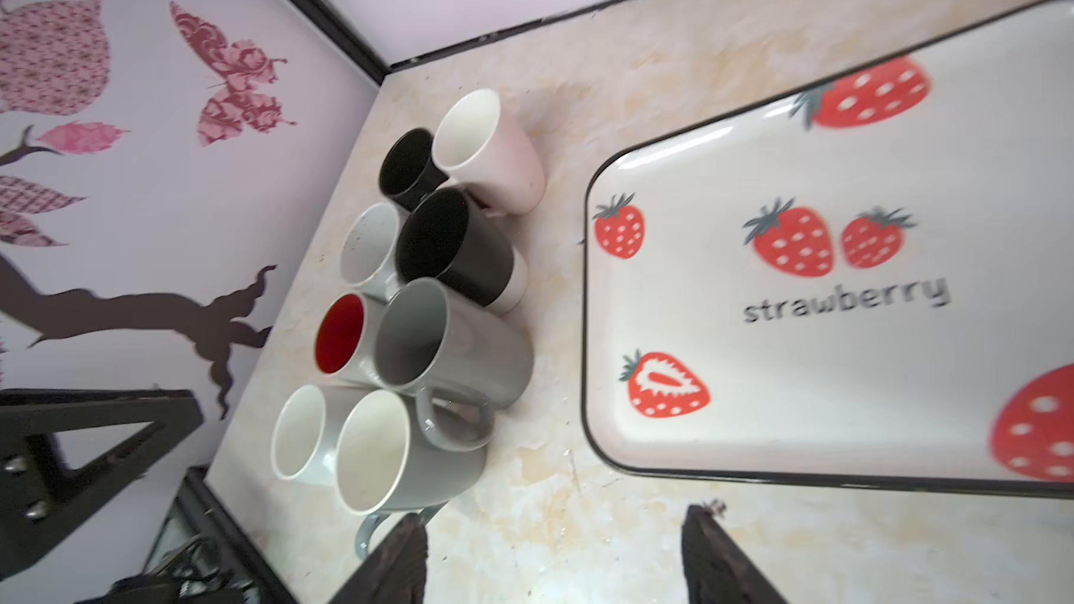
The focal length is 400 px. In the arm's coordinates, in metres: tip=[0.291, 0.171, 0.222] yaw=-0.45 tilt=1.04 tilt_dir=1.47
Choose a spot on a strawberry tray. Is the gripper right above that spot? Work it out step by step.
Strawberry tray: at (737, 150)
Going straight down, the gripper lands at: (709, 523)
Offset right in the image ≈ 0.072 m
Offset up in the image ≈ 0.256 m
Image right, in the arm's axes = (cos(yaw), sin(yaw)) = (cos(-0.45), sin(-0.45)) = (0.900, -0.435)
Image up, in the arm's axes = (-sin(yaw), cos(yaw)) = (0.435, 0.900)
Move = offset right × image right + offset up × image up = 0.072 × (0.900, -0.435) + 0.256 × (0.435, 0.900) = (0.176, 0.199) m
Goal = tip + move = (0.291, 0.171) + (0.176, 0.199) = (0.467, 0.370) m
Distance to move = √(0.176² + 0.199²) = 0.266 m
Lined up (within 0.02 m)? 0.266 ≥ 0.02, so no
